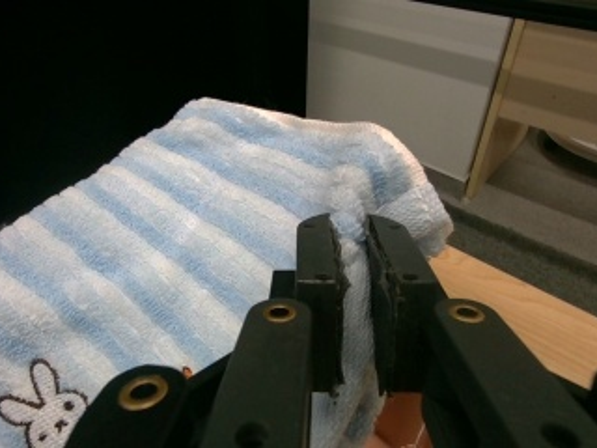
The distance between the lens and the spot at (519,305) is 353 mm.
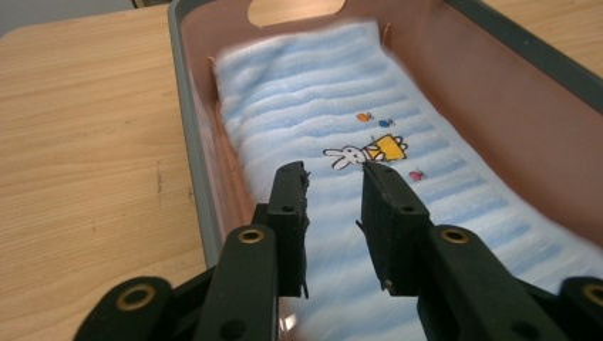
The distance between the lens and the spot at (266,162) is 204 mm.
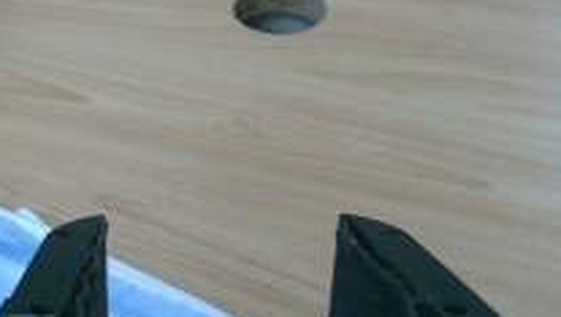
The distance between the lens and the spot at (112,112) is 264 mm.
